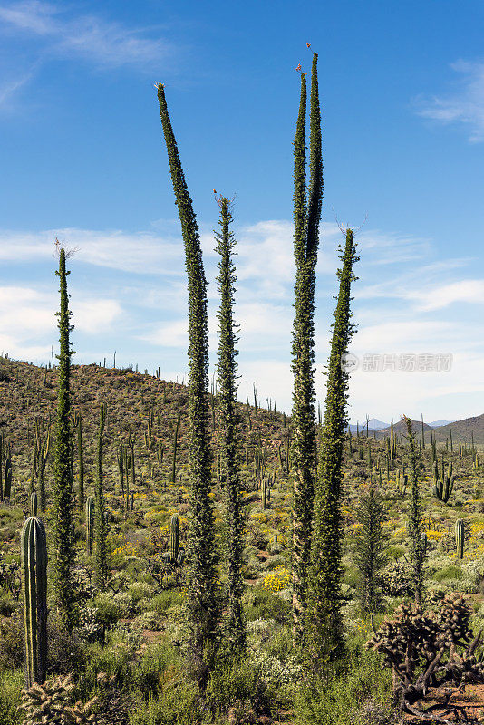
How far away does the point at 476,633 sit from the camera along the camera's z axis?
15.5 meters

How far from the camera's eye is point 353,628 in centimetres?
1653

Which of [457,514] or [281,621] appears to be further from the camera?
[457,514]

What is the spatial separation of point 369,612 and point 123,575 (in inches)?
455

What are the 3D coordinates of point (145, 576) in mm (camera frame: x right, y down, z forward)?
(-4455, 9893, 24219)

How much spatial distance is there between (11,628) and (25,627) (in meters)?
3.18

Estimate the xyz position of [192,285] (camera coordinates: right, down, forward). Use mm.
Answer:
(-1453, -2279, 15430)

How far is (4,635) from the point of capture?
532 inches

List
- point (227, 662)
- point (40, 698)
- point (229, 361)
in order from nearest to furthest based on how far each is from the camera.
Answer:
point (40, 698), point (227, 662), point (229, 361)

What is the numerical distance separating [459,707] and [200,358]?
999 centimetres

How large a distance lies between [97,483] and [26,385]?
5566 centimetres

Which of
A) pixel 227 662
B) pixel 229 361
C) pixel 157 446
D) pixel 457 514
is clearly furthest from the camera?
pixel 157 446

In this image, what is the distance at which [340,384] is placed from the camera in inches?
510

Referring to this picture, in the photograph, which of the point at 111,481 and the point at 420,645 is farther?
the point at 111,481

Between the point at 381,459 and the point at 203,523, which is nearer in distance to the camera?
the point at 203,523

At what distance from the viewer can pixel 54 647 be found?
12.2 metres

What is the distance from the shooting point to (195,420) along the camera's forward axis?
14906mm

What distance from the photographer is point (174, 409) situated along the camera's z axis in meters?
71.8

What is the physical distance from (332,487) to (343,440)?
3.74 ft

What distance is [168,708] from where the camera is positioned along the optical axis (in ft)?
33.9

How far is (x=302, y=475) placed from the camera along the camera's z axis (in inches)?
579

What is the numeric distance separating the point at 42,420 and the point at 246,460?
2557 cm

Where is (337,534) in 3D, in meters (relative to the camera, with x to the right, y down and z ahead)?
(2.28, 4.10, 12.54)
